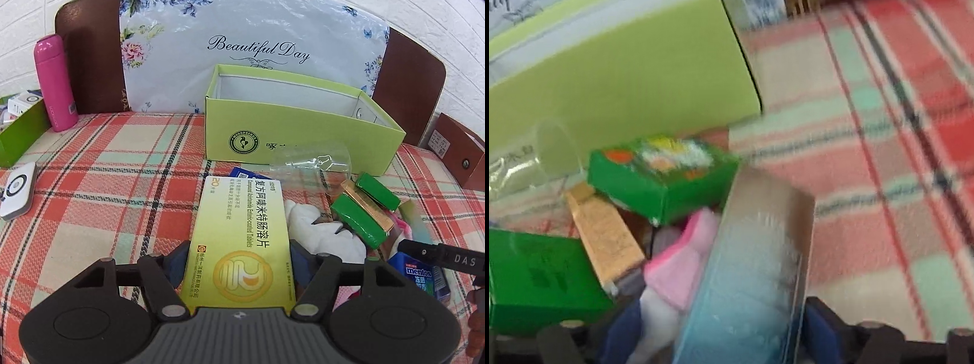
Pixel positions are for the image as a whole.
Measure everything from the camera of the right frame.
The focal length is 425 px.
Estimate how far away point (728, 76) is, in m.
0.240
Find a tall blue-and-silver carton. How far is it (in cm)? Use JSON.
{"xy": [751, 290], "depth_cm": 12.2}
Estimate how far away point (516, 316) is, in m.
0.157
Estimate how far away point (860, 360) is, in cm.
7.7
